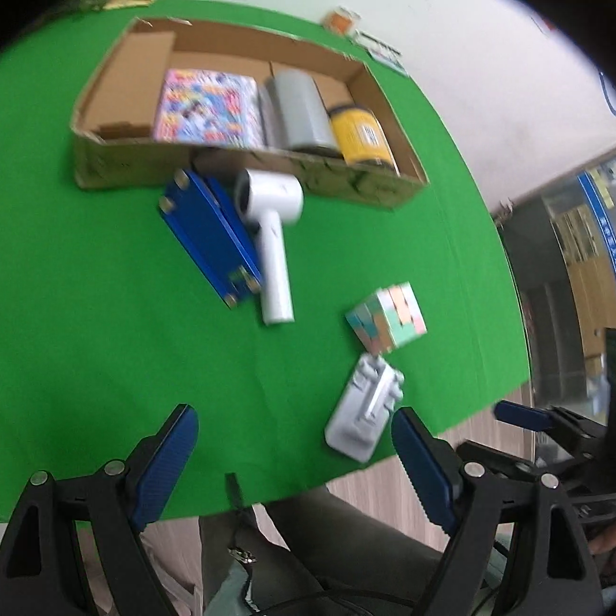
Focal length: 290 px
With a gradient filter shading the upper part of the frame, which of the yellow jar or the white hair dryer receives heavier shading? Answer in JSON.
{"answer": "the yellow jar"}
If paper is unrolled rightward across the image from beyond both, which of the colourful book or the grey cylinder near (300, 112) vanishes under it first? Answer in JSON.
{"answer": "the colourful book"}
If an outpainting tool extended the scene outward past the white hair dryer, away from the pastel cube near (387, 325), which border would grow, left or right? Answer in JSON.
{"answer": "left"}
If my eyes are on the white hair dryer and I'm where the camera is, should I glance right or left to spot the pastel cube near (387, 325)? Answer in JSON.
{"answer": "right"}
Reading the objects left to right like words in a sentence, does the colourful book come before or after the grey cylinder near (300, 112)? Answer in JSON.
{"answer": "before"}
